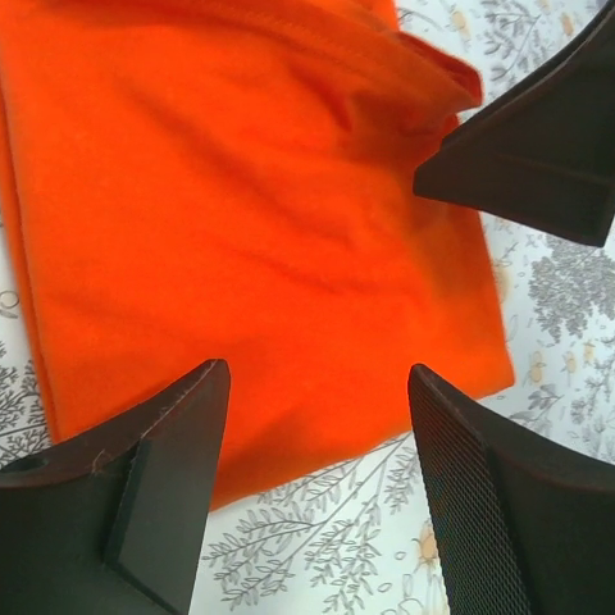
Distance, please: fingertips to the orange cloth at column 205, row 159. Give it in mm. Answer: 92
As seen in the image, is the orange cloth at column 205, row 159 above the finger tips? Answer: yes
